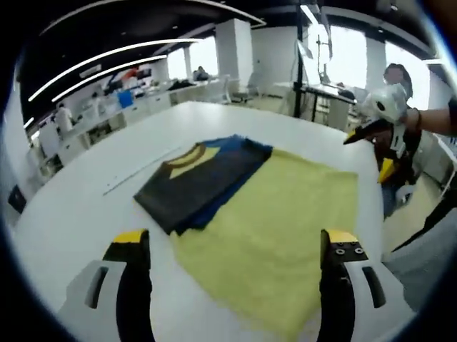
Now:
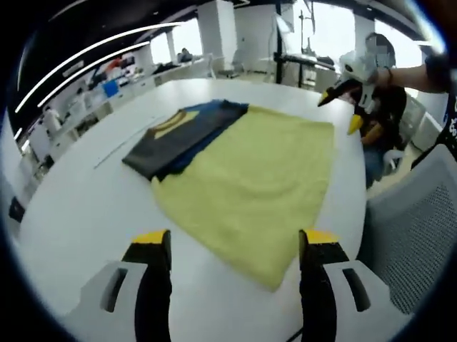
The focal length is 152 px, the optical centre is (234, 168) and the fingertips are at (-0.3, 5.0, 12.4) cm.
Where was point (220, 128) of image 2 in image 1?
[243, 176]
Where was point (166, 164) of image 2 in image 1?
[187, 217]
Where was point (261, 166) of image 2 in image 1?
[288, 229]
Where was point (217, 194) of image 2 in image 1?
[243, 260]
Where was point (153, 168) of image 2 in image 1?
[171, 219]
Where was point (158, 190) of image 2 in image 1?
[178, 245]
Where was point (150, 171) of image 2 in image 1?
[168, 223]
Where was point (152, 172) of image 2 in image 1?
[170, 225]
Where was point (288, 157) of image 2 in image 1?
[315, 218]
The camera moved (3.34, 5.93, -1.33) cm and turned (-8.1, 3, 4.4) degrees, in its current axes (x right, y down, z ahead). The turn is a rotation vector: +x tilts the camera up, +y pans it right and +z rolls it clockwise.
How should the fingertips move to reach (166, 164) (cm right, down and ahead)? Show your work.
In image 1: (187, 217)
Lens distortion: too large to triangulate
Depth by eye ≈ 24.5 cm
Right of the camera ≈ -11.6 cm
Down from the camera ≈ -0.7 cm
From the fingertips = (right, down, depth) - fingertips = (-11.6, -0.7, 24.5) - (-0.3, 5.0, 12.4) = (-11.3, -5.7, 12.1) cm
Is that point where the fingertips would close? no
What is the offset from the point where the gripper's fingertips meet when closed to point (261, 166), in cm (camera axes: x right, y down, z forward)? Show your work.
In image 1: (288, 229)
Lens distortion: too large to triangulate
Depth by eye ≈ 23.8 cm
Right of the camera ≈ 4.4 cm
Down from the camera ≈ -0.3 cm
From the fingertips = (right, down, depth) - fingertips = (4.4, -0.3, 23.8) - (-0.3, 5.0, 12.4) = (4.7, -5.3, 11.4) cm
Is that point where the fingertips would close? no
